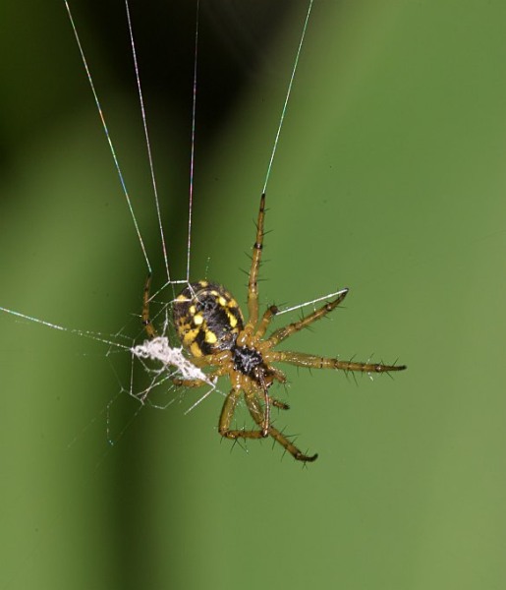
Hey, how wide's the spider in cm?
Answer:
roughly 1.1 centimetres
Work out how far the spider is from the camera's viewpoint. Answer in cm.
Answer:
roughly 5.2 centimetres
